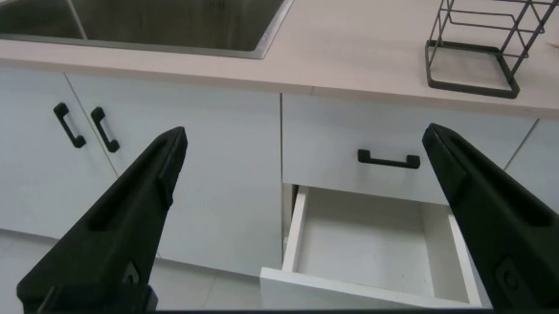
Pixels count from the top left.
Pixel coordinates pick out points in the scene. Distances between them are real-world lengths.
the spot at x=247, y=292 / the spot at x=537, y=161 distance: 79 centimetres
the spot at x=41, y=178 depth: 77 centimetres
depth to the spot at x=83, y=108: 58 centimetres
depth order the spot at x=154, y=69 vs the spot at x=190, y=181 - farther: The spot at x=190, y=181
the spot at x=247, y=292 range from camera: 94 centimetres
